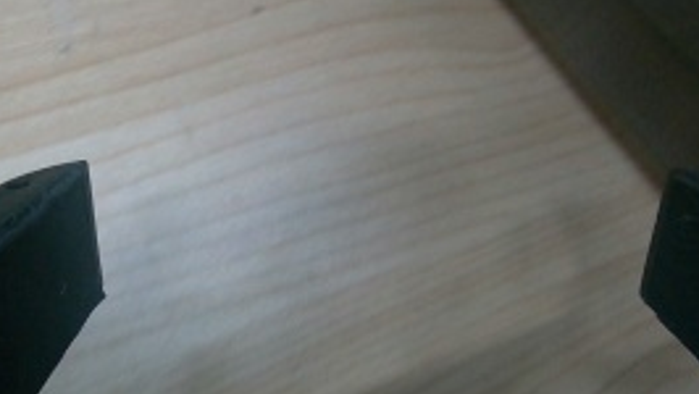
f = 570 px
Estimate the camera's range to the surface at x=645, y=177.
150 mm

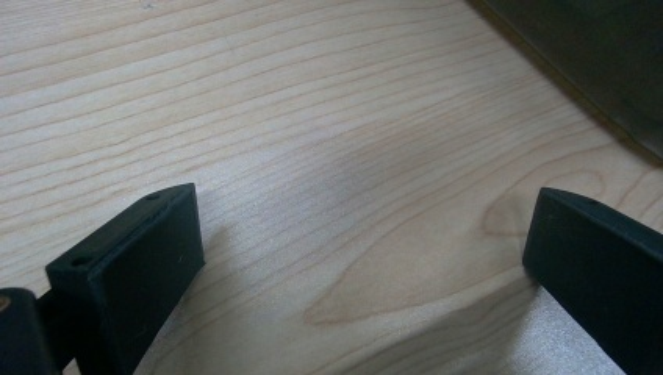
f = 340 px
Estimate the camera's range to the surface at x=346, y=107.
123 mm

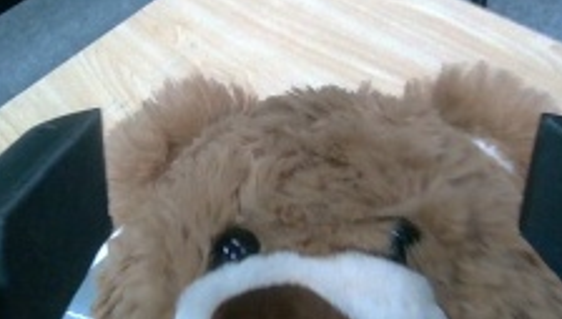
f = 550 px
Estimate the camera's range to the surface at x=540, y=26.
1276 mm

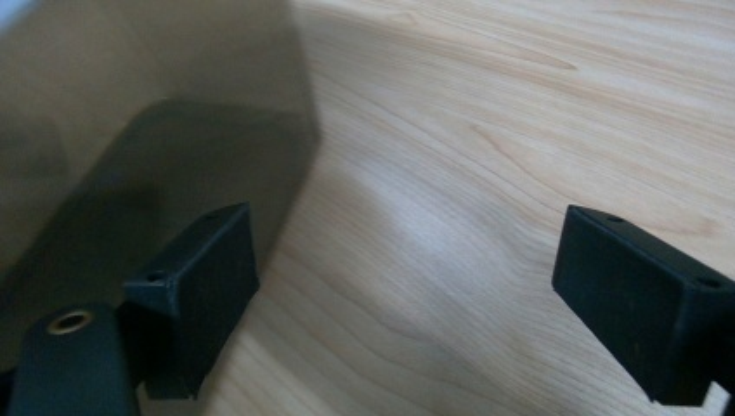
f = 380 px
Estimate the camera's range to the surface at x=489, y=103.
185 mm

